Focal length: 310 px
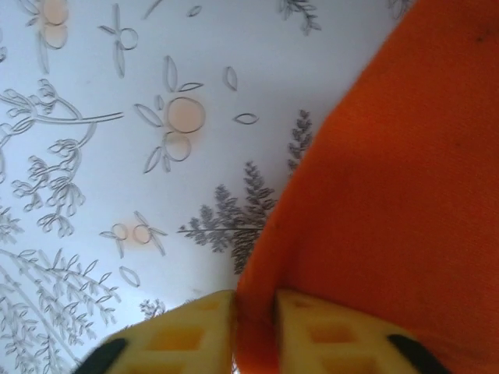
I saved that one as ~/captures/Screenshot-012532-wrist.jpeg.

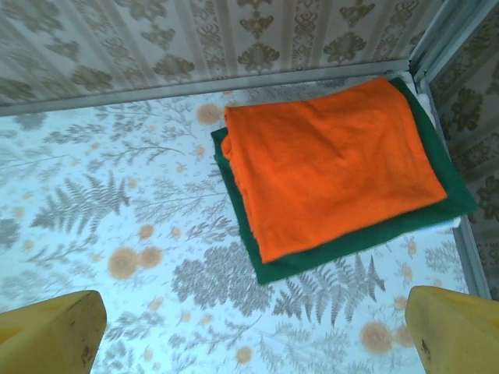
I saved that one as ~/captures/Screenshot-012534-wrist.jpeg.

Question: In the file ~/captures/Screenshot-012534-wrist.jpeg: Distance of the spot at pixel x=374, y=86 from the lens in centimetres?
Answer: 41.6

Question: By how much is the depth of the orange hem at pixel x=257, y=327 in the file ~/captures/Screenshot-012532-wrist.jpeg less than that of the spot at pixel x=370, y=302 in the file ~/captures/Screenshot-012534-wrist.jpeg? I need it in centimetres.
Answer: 32.1

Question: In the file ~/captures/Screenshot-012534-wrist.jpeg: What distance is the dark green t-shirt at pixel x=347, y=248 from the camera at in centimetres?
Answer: 37.3

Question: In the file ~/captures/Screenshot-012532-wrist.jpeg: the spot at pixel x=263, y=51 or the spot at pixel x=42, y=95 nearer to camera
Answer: spot at pixel x=263, y=51

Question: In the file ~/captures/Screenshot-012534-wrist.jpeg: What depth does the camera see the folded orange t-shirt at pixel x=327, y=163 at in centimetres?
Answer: 37.4

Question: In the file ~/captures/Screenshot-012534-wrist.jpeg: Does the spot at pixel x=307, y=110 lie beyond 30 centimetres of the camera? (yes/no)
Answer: yes

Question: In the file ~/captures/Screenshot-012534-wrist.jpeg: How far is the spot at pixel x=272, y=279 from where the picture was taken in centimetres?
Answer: 38.6

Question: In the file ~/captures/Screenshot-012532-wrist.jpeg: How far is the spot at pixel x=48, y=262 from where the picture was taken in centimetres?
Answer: 11.8

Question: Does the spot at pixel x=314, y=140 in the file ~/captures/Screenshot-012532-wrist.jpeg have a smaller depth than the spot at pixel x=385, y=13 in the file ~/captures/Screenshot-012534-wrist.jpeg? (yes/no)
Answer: yes

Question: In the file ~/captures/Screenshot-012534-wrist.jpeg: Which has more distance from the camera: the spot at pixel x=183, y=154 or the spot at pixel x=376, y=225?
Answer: spot at pixel x=183, y=154

